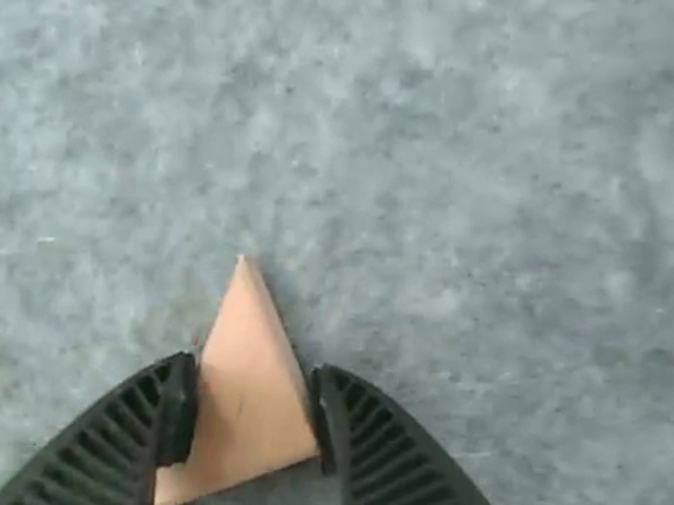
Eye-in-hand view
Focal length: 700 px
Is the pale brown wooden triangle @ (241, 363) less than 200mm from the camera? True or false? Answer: True.
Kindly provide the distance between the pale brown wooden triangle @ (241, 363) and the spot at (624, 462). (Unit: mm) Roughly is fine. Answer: Just about 75mm.
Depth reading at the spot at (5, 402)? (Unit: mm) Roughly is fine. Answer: It's 144mm away.
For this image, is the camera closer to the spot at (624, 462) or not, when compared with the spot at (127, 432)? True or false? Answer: False.
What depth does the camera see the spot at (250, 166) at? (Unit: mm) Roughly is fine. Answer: 147mm, roughly.
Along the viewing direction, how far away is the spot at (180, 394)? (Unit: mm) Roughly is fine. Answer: I'd say 114mm.
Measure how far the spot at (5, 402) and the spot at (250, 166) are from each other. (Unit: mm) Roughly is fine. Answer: My estimate is 72mm.
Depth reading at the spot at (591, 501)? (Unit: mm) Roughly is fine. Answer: That's 137mm.
